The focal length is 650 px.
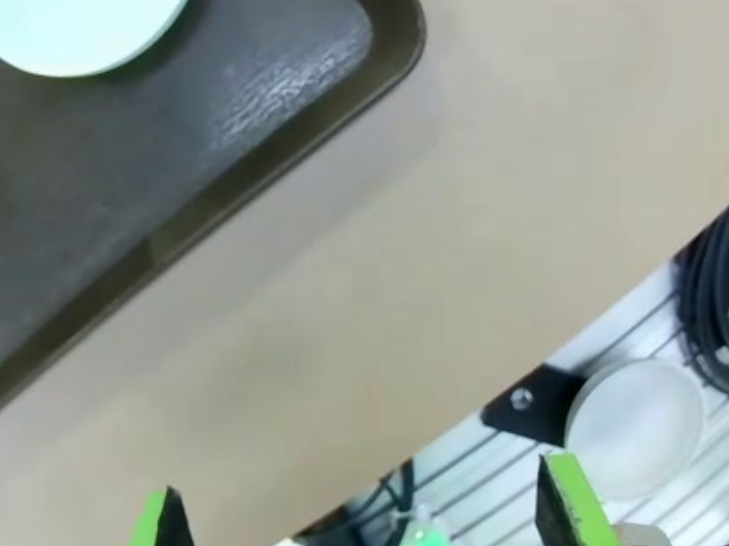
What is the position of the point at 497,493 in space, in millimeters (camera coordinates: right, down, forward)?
(111, 183, 513)

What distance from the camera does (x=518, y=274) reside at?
329mm

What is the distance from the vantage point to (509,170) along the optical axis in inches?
12.52

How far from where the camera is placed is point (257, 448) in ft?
1.133

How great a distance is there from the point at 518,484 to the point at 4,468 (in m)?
0.390

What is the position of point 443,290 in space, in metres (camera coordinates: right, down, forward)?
(0.040, 0.009, 0.330)

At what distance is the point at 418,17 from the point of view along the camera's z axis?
279 mm

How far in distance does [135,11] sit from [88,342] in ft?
0.587

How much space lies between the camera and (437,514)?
51.2 cm

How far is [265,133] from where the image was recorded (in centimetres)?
30.5

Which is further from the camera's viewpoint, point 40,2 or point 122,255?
point 122,255

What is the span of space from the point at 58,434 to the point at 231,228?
16.2 cm

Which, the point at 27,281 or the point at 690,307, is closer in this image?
the point at 27,281

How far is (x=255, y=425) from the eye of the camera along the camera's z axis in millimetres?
342

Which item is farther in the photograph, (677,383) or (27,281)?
(677,383)

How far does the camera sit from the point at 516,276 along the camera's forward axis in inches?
12.98

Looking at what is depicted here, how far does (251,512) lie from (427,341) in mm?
142

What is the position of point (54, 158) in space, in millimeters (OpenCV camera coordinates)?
(-158, -58, 302)

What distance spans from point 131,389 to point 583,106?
281mm

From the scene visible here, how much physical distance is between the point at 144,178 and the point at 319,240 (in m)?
0.093

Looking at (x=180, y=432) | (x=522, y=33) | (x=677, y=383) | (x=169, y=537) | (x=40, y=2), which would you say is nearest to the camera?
(x=169, y=537)

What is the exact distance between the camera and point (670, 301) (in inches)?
19.03

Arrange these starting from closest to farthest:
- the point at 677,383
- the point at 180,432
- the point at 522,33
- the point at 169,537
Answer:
the point at 169,537
the point at 522,33
the point at 180,432
the point at 677,383
